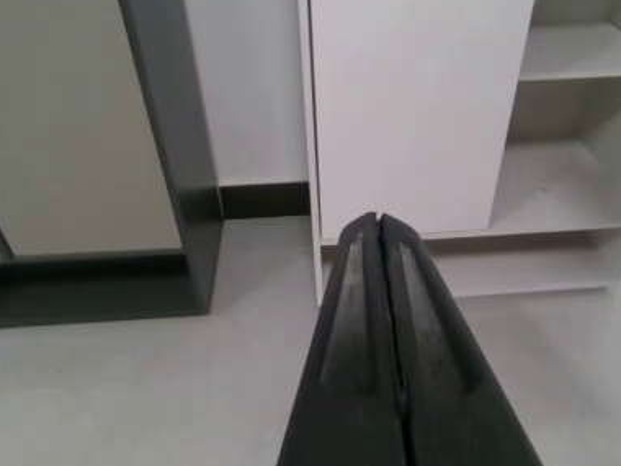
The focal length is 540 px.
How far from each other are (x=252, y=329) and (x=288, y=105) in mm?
375

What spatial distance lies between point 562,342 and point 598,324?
7.5cm

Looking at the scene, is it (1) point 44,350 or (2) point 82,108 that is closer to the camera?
(2) point 82,108

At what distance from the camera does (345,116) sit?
2.100ft

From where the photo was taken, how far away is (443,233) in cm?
75.5

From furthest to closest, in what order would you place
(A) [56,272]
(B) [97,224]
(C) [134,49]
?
1. (A) [56,272]
2. (B) [97,224]
3. (C) [134,49]

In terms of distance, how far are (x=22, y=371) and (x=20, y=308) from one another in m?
0.107

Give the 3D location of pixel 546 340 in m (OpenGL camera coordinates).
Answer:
(0.354, -0.163, -0.777)

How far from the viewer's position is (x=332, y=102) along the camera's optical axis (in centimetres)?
62.7

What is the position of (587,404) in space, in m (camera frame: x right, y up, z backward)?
(0.372, -0.231, -0.686)

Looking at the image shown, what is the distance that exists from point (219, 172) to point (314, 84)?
0.405 meters

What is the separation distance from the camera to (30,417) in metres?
0.709

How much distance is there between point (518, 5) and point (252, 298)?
55.9 cm

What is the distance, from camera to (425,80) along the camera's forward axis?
61.6cm

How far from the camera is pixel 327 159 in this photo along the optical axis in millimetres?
672

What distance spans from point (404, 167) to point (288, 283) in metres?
0.306

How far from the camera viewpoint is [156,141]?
64.6cm

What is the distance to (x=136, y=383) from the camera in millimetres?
744

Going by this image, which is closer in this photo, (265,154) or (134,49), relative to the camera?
(134,49)

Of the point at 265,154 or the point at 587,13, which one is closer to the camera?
the point at 587,13

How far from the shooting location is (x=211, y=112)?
90.5 cm

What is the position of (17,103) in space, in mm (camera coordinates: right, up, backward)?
(-329, 144, -610)

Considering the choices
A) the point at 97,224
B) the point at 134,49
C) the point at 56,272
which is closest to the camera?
the point at 134,49
